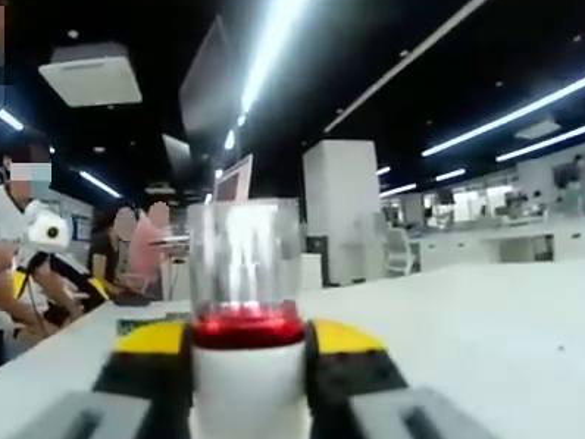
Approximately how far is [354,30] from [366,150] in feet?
9.926

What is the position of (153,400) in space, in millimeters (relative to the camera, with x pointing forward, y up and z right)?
(63, -47, -33)

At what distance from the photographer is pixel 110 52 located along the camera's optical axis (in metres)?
2.164

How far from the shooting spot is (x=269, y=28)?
2.364 meters

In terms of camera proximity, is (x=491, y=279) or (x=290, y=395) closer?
(x=290, y=395)

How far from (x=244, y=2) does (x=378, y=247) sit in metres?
3.264

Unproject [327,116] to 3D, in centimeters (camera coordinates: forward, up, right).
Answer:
(448.0, 153.6, 54.9)

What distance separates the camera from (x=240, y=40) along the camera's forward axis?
2523mm

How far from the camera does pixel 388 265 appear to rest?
12.472 ft

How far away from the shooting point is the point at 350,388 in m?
0.075

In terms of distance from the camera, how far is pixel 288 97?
383.1 centimetres

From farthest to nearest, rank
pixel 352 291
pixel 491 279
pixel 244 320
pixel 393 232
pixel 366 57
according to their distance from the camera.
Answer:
pixel 393 232, pixel 366 57, pixel 352 291, pixel 491 279, pixel 244 320

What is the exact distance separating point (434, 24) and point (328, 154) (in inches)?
122.04

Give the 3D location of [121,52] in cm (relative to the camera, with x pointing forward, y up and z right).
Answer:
(220.0, 152.5, -152.8)

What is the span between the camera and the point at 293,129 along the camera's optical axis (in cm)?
486.9

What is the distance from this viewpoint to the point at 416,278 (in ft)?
2.948

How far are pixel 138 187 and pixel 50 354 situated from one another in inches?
227.53

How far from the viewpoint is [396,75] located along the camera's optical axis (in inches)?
134.16

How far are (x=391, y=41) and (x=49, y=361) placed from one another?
3.438m

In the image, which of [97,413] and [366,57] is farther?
[366,57]

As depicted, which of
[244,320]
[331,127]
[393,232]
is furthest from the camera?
[331,127]

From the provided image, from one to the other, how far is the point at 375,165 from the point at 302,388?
563.3cm

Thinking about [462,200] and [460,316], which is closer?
[460,316]
